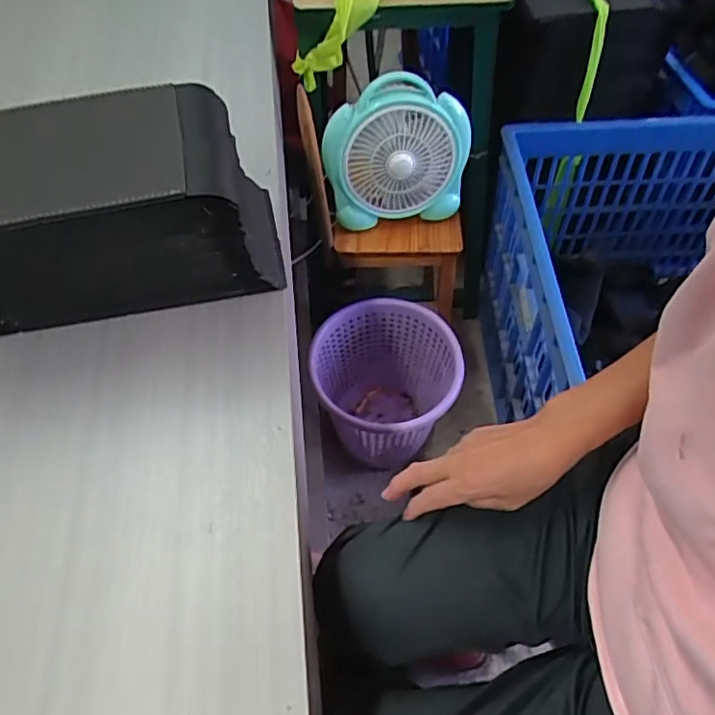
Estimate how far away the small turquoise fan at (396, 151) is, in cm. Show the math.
Edges: (396, 71), (396, 219)
Physical size ≈ 24.8 cm
Size in pixels = 219 - 71 = 148 px
Focal length ≈ 620 px
Distance = focal length × physical size / size in pixels = 620 × 24.8 / 148 = 103.9 cm
